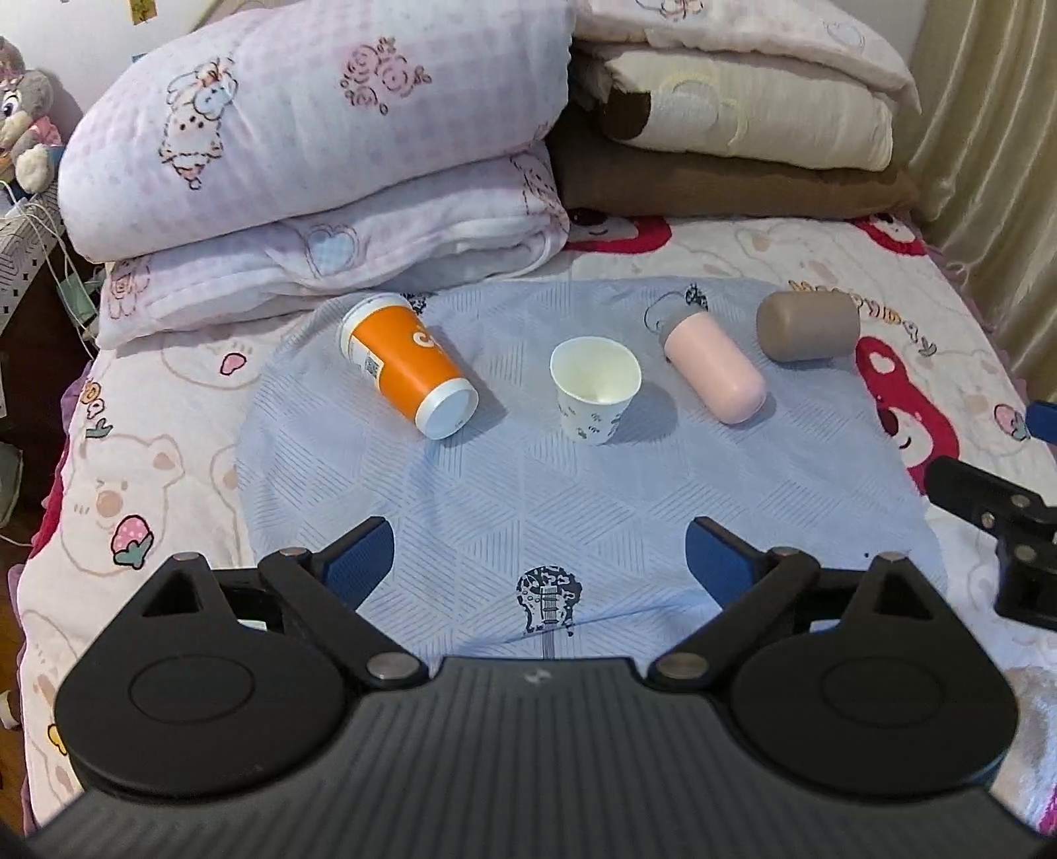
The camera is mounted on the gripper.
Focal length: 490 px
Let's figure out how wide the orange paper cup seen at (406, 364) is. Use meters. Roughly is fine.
around 0.07 meters
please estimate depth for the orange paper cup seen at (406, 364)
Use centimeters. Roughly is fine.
around 42 centimeters
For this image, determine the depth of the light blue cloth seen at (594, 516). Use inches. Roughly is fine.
around 16 inches
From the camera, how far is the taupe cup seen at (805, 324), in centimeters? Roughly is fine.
around 45 centimeters
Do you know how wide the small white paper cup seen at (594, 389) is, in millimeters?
around 71 millimeters
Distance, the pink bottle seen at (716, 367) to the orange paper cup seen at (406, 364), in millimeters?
around 279 millimeters
